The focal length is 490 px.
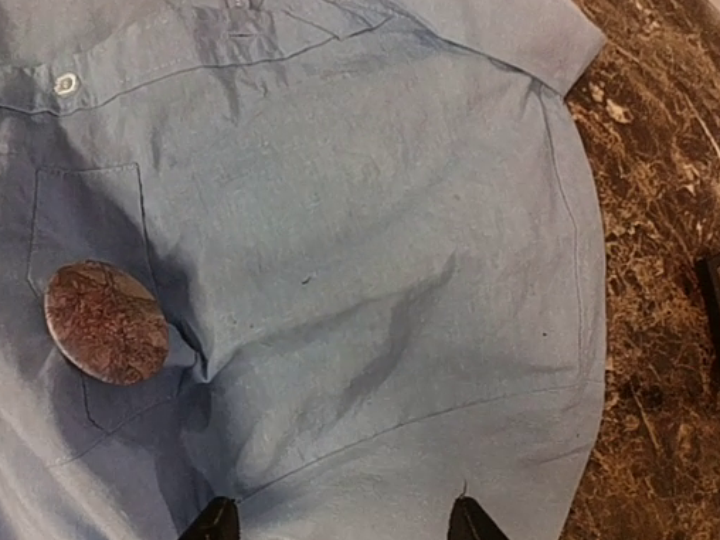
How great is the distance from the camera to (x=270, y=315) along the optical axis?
6.68 inches

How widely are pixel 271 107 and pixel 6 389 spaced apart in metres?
0.142

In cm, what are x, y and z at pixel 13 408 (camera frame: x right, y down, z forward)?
(-10.1, 4.1, 11.3)

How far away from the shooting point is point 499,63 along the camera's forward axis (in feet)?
0.656

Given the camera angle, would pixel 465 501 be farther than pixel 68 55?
No

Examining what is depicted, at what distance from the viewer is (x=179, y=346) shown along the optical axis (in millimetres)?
161

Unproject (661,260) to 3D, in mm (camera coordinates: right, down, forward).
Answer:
(145, -5, 204)

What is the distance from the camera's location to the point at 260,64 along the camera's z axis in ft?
0.624

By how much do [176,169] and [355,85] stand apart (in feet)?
0.266

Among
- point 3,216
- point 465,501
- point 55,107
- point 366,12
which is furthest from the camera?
point 366,12

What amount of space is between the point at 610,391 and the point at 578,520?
0.058 m

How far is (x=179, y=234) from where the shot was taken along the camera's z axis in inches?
6.88

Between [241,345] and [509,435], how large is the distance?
4.28 inches

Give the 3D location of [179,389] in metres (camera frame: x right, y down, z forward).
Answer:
(-0.063, 0.042, 0.159)

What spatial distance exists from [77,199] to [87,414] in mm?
84

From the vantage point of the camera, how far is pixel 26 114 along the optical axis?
160mm

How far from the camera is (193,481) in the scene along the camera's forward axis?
0.151 metres

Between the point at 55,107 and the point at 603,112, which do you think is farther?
the point at 603,112

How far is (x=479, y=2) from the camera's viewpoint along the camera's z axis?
0.640 ft

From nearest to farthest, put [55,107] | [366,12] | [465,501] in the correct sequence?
[465,501], [55,107], [366,12]

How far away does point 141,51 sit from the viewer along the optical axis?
18.5 cm

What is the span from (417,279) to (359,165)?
5.1 cm

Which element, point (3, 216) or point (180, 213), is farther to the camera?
point (180, 213)
